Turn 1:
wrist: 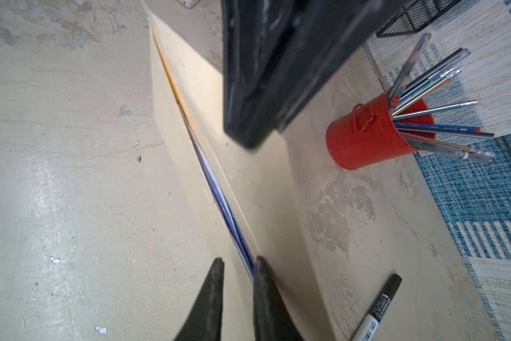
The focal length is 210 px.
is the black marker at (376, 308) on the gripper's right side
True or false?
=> true
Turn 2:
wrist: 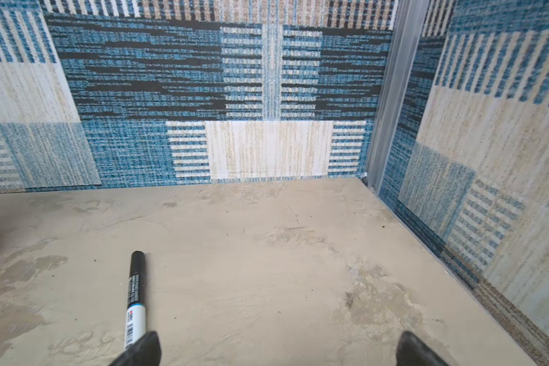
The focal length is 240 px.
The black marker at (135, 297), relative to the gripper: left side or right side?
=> left
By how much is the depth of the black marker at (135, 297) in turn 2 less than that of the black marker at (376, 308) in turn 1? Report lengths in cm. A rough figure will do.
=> 7 centimeters
